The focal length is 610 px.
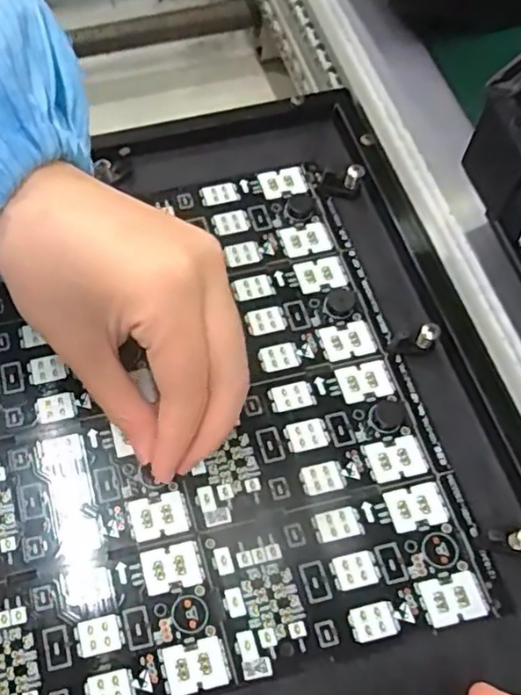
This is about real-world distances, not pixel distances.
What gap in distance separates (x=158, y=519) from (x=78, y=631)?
5.1cm

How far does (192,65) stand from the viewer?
532mm

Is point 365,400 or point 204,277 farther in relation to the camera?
point 365,400

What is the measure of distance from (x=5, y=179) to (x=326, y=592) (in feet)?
0.60

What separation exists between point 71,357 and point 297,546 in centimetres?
11.2

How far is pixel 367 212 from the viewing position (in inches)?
12.56

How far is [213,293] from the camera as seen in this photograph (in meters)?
0.20

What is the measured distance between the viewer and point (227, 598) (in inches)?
8.62

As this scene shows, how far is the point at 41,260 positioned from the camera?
0.20 meters

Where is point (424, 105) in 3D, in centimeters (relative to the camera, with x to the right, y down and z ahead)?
(7.9, -11.9, 34.6)

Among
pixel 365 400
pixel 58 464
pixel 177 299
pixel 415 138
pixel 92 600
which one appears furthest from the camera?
pixel 415 138

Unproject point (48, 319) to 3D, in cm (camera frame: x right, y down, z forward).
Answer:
(-7.3, -0.9, 20.4)

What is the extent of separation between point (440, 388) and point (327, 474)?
0.07 m

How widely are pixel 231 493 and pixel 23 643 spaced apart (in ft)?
0.32

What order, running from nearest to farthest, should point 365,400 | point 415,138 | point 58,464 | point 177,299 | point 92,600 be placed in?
1. point 177,299
2. point 92,600
3. point 58,464
4. point 365,400
5. point 415,138

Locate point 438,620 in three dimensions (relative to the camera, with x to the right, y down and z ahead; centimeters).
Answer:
(6.5, 10.2, 22.7)

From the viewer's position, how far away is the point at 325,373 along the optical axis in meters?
0.27

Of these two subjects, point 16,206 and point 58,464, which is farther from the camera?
point 58,464

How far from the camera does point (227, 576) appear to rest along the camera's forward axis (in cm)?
22.3

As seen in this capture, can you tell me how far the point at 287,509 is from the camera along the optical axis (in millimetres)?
240

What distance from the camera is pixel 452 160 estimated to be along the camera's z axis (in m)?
0.33

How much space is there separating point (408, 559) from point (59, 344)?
6.05 inches
